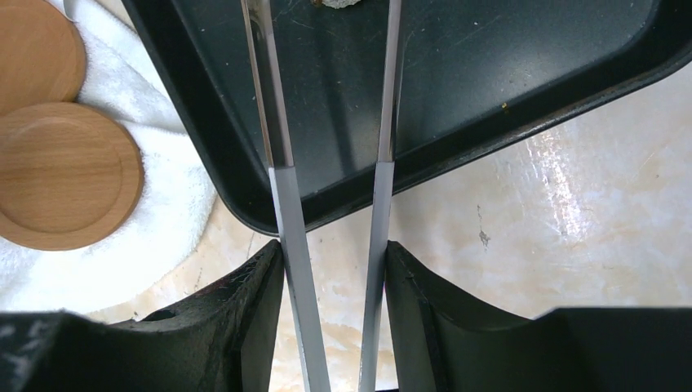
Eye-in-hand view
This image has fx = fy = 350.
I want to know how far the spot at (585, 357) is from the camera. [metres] 0.034
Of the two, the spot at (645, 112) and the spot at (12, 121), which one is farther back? spot at (12, 121)
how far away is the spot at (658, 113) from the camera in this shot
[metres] 0.156
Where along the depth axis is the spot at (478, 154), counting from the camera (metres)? 0.157
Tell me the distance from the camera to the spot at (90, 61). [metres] 0.226
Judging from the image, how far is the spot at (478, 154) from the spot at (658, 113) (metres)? 0.083
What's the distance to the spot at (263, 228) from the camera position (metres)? 0.197
